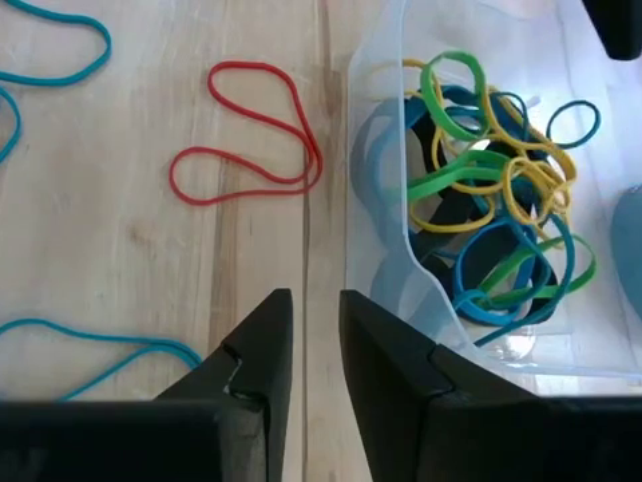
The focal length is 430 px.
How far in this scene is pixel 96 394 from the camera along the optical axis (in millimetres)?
159

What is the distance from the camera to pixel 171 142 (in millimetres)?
198

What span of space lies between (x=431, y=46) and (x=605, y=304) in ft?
0.666

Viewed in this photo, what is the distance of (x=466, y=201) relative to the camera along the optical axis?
0.221 m

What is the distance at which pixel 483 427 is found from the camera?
2.03 inches

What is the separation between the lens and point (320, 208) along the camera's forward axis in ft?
0.732

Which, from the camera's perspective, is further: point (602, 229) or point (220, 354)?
point (602, 229)

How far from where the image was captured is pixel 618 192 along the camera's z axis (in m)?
0.336

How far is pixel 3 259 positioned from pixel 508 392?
0.176 metres

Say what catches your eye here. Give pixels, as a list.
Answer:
- red band [294,130]

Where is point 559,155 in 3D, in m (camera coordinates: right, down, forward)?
(0.134, -0.048, 0.255)

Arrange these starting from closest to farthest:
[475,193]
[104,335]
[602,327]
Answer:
[104,335] → [475,193] → [602,327]

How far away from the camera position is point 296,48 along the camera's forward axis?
24.3cm

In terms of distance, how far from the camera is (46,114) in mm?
177

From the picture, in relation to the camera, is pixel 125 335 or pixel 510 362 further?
pixel 510 362

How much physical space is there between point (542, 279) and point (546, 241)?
19mm

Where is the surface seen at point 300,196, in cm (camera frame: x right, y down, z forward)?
(-1.1, -2.3, 22.0)

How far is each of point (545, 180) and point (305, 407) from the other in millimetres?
170
